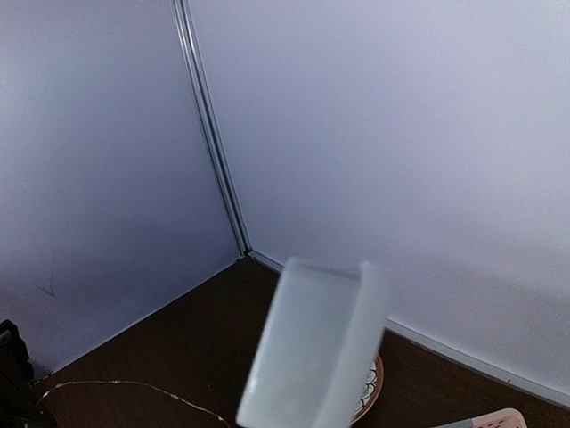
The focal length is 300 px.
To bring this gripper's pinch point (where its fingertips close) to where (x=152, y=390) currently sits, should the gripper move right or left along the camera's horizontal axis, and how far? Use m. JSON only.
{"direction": "left", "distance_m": 0.254}

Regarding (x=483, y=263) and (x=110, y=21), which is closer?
(x=483, y=263)

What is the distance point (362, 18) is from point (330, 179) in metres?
0.27

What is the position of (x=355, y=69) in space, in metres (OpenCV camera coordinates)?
(0.093, -0.198, 0.383)

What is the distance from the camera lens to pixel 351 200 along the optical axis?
0.50m

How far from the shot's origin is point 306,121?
49.7cm

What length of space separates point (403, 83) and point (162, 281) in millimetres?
695

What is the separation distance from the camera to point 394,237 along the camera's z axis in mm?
456

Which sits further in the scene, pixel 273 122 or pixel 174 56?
pixel 174 56

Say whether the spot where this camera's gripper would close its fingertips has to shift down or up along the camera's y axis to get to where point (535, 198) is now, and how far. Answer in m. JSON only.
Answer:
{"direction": "up", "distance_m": 0.070}

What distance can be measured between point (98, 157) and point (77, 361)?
1.545ft

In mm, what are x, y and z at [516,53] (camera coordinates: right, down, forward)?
(235, -164, 222)

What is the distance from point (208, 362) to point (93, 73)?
2.066 feet

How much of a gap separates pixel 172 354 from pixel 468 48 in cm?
69.1

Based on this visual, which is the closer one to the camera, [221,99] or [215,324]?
[215,324]

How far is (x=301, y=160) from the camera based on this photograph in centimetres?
54.8

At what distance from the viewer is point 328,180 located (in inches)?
20.39

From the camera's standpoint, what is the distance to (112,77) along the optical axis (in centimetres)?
53.1

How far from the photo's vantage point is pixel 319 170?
1.719ft

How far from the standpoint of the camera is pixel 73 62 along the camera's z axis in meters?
0.46

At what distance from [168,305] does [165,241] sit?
15.9cm

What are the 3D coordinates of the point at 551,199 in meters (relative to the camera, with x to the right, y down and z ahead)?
(0.295, -0.014, 0.250)

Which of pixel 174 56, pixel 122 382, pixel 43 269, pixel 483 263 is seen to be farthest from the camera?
pixel 174 56

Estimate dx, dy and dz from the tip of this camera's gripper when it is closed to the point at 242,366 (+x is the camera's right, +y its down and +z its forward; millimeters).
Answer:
(-85, 221, 396)

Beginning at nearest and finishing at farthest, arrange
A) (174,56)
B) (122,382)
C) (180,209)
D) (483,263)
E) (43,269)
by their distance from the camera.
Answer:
1. (483,263)
2. (122,382)
3. (43,269)
4. (174,56)
5. (180,209)

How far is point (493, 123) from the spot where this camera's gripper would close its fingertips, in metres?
0.33

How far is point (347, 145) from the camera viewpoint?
17.91 inches
